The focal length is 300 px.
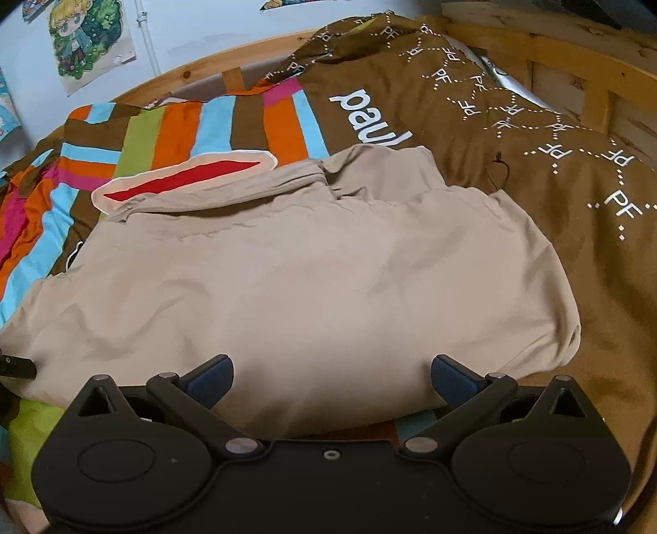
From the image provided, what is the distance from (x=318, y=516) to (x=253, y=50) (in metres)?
0.812

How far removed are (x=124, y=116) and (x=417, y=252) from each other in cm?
70.2

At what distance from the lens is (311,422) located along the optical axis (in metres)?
0.172

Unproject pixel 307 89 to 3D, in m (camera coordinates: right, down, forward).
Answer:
(-0.054, -0.398, 0.544)

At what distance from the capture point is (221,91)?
2.019 ft

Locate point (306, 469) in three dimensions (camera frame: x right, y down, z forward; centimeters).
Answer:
(-0.5, 3.5, 4.9)

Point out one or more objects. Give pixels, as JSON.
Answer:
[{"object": "wooden-framed bed", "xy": [591, 95]}]

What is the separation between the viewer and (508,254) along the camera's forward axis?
20.9 cm

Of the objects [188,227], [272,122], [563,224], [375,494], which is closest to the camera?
[375,494]

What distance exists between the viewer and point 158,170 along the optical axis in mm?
483

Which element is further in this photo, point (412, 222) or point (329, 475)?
point (412, 222)

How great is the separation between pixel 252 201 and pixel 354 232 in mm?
141

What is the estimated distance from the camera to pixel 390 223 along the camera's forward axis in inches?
10.49

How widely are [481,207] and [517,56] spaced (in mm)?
437

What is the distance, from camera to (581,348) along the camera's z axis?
16.7cm

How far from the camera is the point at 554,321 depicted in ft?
0.544

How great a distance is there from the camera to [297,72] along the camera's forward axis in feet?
1.970

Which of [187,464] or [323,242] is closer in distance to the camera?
[187,464]
